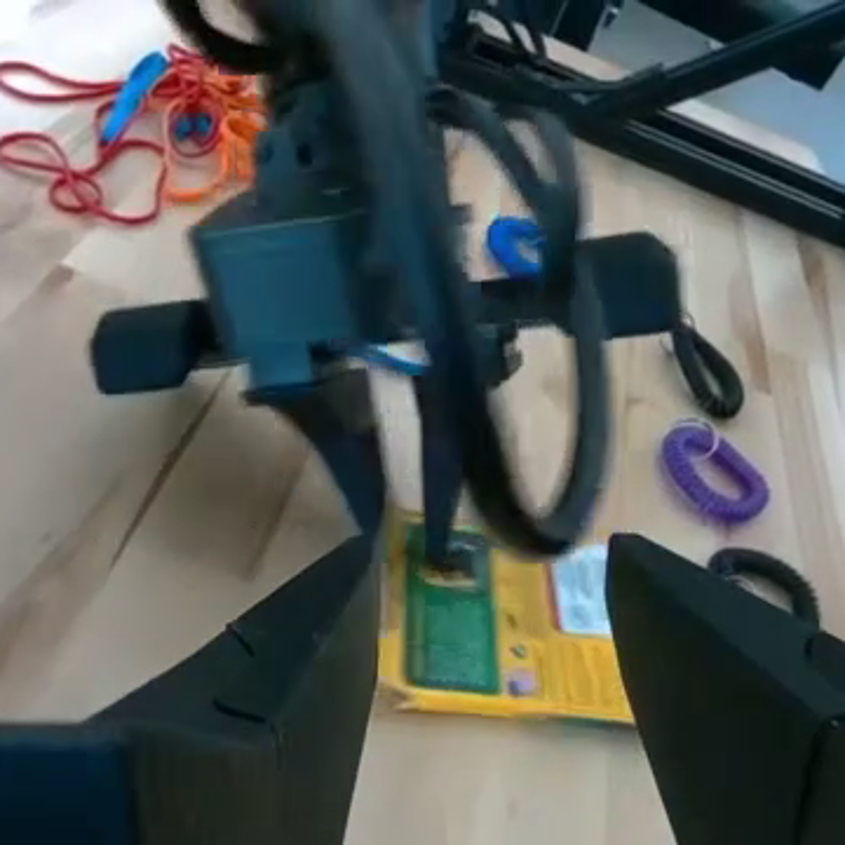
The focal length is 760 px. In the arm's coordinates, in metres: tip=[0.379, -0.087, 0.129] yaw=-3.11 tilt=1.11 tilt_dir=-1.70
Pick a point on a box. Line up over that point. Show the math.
Box: at (494, 634)
Spot straight below the gripper: (307, 829)
Gap right in the picture ≈ 0.053 m
Gap up in the picture ≈ 0.060 m
Picture right, in the arm's axes = (cos(yaw), sin(yaw)) = (cos(-3.11), sin(-3.11)) = (-1.000, -0.032)
Picture up, in the arm's axes = (-sin(yaw), cos(yaw)) = (0.032, -1.000)
Move = gap right × picture right + gap up × picture up = 0.053 × (-1.000, -0.032) + 0.060 × (0.032, -1.000) = (-0.051, -0.062) m
Target = tip + move = (0.379, -0.087) + (-0.051, -0.062) = (0.328, -0.149) m
Distance to move = √((-0.051)² + (-0.062)²) = 0.080 m
Lined up before moving (within 0.02 m)? 0.080 ≥ 0.02, so no
